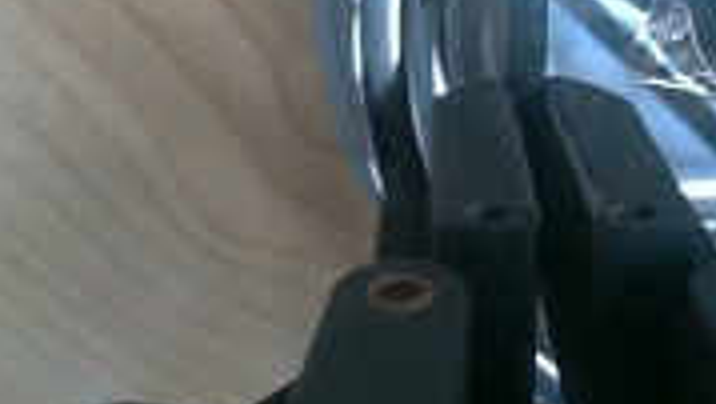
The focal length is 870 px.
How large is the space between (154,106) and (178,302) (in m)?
0.04

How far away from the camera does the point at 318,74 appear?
166 millimetres

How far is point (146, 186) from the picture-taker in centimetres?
17.1

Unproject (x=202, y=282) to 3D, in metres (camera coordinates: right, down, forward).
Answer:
(-0.030, 0.015, 0.176)

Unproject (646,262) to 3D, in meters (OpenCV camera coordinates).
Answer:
(0.025, 0.005, 0.074)

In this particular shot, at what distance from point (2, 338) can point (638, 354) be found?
139mm

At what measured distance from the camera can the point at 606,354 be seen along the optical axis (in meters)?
0.08

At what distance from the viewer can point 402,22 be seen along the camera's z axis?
0.304 feet

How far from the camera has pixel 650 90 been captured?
0.16m

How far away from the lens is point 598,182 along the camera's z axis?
8.1 centimetres

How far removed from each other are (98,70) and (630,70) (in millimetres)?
99

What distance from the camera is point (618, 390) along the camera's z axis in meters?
0.08

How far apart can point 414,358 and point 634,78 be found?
0.359ft

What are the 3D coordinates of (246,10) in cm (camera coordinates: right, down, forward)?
(-2.1, -3.6, 16.3)

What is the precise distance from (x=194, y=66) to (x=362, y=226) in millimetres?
44

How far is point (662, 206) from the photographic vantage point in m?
0.08

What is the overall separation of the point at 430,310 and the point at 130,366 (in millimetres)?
123

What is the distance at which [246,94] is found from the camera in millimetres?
167
